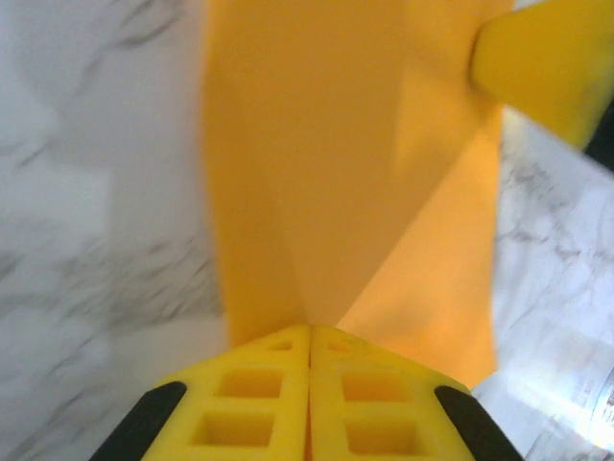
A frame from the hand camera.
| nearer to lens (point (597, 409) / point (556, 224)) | point (556, 224) |
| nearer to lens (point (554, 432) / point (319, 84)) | point (319, 84) |
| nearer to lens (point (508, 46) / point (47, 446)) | point (47, 446) |
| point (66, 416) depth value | 6.6 cm |
